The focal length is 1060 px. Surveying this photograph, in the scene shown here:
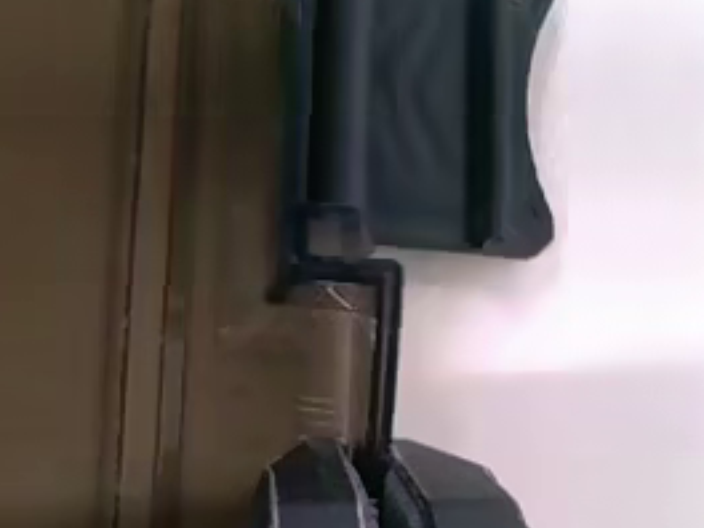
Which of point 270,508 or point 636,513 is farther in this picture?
point 636,513

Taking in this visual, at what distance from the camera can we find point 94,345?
3.86 inches

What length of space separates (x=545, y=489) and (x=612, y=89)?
1.90 inches

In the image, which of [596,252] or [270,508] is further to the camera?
[596,252]

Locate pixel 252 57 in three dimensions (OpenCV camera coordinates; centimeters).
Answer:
(-1.0, -2.1, 11.0)

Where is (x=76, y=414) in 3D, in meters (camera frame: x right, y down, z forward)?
(-0.026, 0.014, 0.095)

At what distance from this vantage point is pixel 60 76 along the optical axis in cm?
10.4

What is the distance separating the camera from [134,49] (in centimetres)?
10.8

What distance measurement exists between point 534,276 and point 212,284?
3.9 centimetres

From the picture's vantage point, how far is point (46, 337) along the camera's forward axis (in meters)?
0.10

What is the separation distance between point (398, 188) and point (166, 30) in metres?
0.03

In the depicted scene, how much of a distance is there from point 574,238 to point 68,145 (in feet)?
0.19

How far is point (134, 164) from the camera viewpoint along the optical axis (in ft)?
0.34

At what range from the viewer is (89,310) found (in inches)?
3.89

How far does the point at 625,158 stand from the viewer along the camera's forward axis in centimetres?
12.9

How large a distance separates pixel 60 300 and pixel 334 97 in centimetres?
3.2

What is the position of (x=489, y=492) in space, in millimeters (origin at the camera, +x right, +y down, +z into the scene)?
(11, 18, 82)

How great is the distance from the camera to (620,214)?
0.13 meters

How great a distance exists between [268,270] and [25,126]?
0.090ft

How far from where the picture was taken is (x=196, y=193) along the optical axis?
0.10 metres

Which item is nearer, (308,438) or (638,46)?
(308,438)
